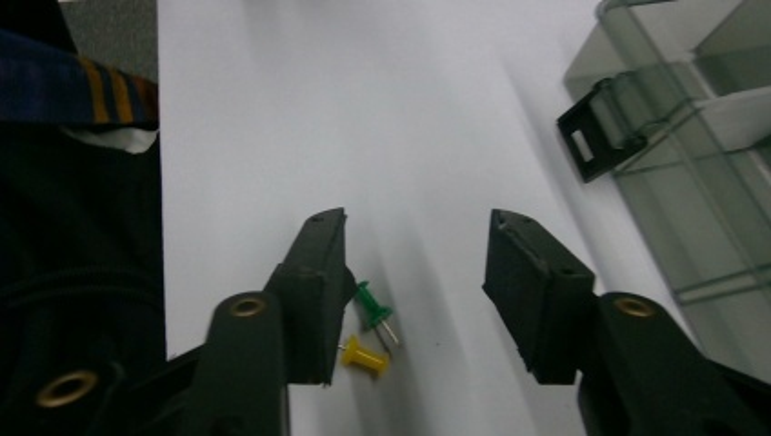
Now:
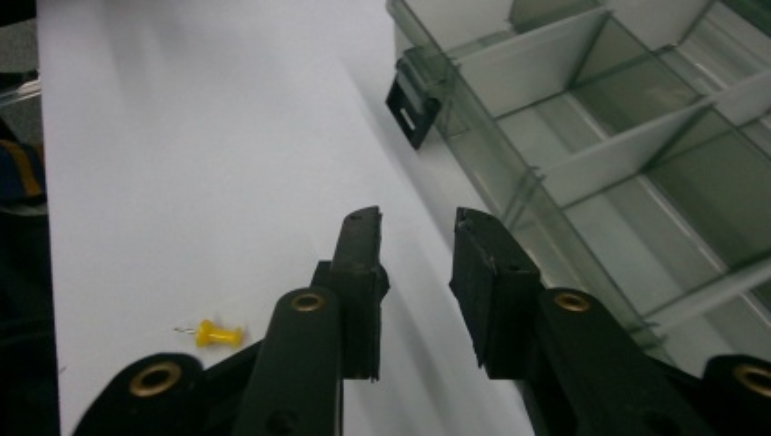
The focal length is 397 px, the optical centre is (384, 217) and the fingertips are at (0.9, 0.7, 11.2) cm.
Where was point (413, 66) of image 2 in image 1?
[625, 92]
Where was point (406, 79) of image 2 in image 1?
[607, 105]
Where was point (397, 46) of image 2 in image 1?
[587, 57]
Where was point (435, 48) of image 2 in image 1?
[666, 73]
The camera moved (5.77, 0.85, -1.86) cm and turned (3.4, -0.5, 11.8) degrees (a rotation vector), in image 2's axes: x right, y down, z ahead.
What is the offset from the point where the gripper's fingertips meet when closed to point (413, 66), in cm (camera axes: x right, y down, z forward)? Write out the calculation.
Same point in image 1: (625, 92)
Lens distortion: small
Corrected for the turn = (625, 92) rotated by (-3.4, 0.5, -11.8) degrees = (597, 71)
Parallax in x = 597 - 413 = 184 px
Pixels from centre = 597 - 384 = 213 px
Depth = (focal length * move right - pixels from centre * move ahead) / parallax = (397 * 5.77 - 213 * (-1.86)) / 184 = (2290.69 - (-396.18)) / 184 = 2686.87 / 184 = 14.6 cm
Right of the camera = (x - centre x) * depth / focal length = (413 - 384) * 14.6 / 397 = 1.1 cm
Down from the camera = (y - centre y) * depth / focal length = (66 - 217) * 14.6 / 397 = -5.6 cm
Offset = (right, down, depth) - fingertips = (1.1, -5.6, 14.6) - (0.9, 0.7, 11.2) = (0.2, -6.3, 3.4) cm
Is that point where the fingertips would close? no
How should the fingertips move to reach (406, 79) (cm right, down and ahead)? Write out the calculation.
Same point in image 1: (607, 105)
Lens distortion: small
Corrected for the turn = (607, 105) rotated by (-3.4, 0.5, -11.8) degrees = (583, 87)
Parallax in x = 583 - 406 = 177 px
Pixels from centre = 583 - 384 = 199 px
Depth = (focal length * move right - pixels from centre * move ahead) / parallax = (397 * 5.77 - 199 * (-1.86)) / 177 = (2290.69 - (-370.14)) / 177 = 2660.83 / 177 = 15.0 cm
Right of the camera = (x - centre x) * depth / focal length = (406 - 384) * 15.0 / 397 = 0.8 cm
Down from the camera = (y - centre y) * depth / focal length = (79 - 217) * 15.0 / 397 = -5.2 cm
Offset = (right, down, depth) - fingertips = (0.8, -5.2, 15.0) - (0.9, 0.7, 11.2) = (-0.1, -5.9, 3.8) cm
Is that point where the fingertips would close? no
